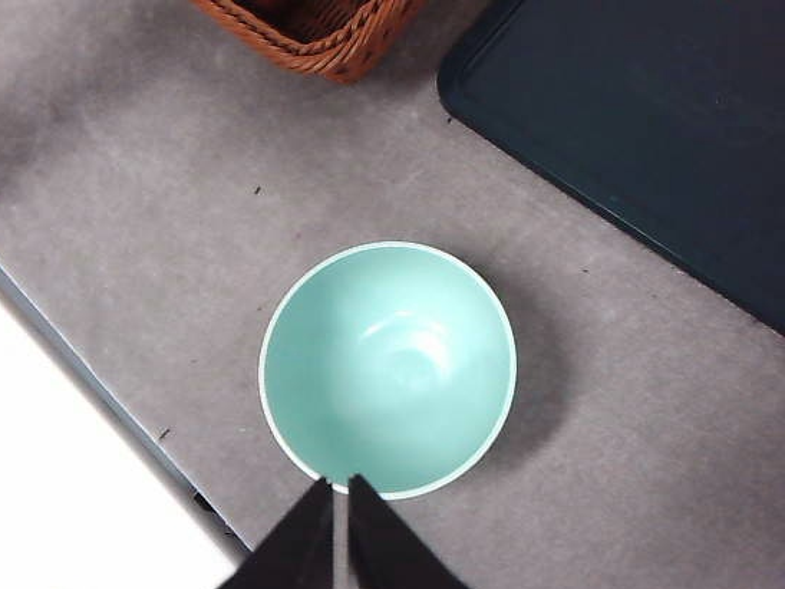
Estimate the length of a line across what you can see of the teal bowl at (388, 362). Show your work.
True size ≈ 11.6 cm
Opposite edges: (261, 349), (513, 388)
Size in the image = √((513 − 261)² + (388 − 349)²) = 255 px
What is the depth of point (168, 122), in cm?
43.4
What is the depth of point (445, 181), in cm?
36.9
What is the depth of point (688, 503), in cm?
29.6
